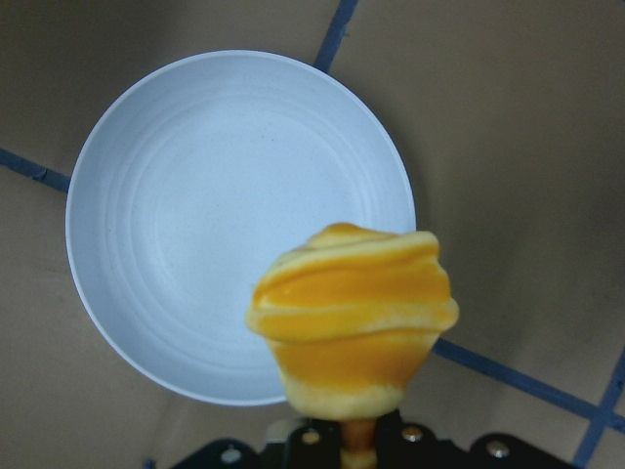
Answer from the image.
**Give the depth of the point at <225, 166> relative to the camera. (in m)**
0.279 m

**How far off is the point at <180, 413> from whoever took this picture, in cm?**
29.2 cm

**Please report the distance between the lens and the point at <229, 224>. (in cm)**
28.2 cm

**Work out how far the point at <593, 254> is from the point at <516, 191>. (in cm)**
6.1 cm

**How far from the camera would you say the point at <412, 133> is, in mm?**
274 mm

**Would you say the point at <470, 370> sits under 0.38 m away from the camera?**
yes

